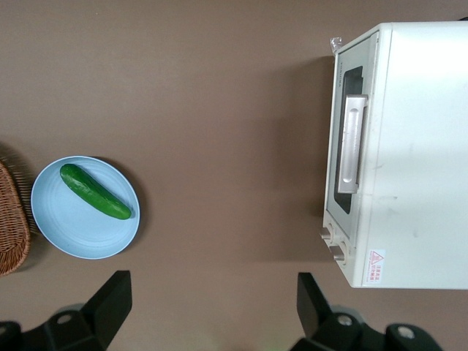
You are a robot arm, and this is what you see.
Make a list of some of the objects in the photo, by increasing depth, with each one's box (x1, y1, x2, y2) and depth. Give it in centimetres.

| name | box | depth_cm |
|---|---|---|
| white toaster oven | [321, 21, 468, 289] | 37.5 |
| green cucumber | [60, 164, 132, 220] | 54.6 |
| brown wicker basket | [0, 162, 31, 276] | 59.2 |
| light blue plate | [31, 156, 140, 259] | 60.6 |

